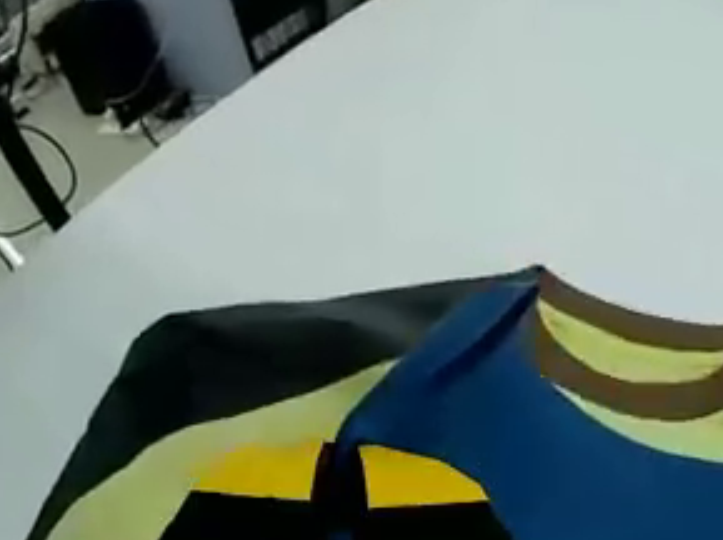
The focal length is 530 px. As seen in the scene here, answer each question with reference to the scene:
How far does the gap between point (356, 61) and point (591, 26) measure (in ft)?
0.84

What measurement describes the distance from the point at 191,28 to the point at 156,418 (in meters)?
2.04

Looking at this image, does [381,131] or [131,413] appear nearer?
[131,413]

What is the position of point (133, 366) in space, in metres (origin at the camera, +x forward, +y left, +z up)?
(0.231, 0.106, -0.048)

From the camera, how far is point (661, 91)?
0.38 metres

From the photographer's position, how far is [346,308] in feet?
0.87

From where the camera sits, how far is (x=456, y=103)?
408 mm

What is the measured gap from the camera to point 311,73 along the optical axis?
490mm

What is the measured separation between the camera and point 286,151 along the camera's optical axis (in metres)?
0.40

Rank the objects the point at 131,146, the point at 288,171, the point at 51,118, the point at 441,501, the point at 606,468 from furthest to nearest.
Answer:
the point at 51,118
the point at 131,146
the point at 288,171
the point at 606,468
the point at 441,501

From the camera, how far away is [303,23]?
2067mm

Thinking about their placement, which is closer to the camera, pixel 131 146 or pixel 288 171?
pixel 288 171

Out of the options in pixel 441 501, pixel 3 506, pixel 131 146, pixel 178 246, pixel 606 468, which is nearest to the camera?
pixel 441 501

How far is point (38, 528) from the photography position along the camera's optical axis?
0.685 ft

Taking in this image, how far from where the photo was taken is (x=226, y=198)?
371 mm

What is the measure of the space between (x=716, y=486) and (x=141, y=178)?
1.455 feet

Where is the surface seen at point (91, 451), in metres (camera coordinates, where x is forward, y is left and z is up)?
(0.229, 0.132, -0.095)

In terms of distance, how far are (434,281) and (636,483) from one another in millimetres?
152

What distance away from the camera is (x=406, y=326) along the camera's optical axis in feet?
0.83

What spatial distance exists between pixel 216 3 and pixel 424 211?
179.0cm

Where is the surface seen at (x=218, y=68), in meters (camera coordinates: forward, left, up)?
(1.980, 0.579, 0.814)

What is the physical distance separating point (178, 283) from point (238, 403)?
115 mm

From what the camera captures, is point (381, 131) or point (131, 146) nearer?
point (381, 131)
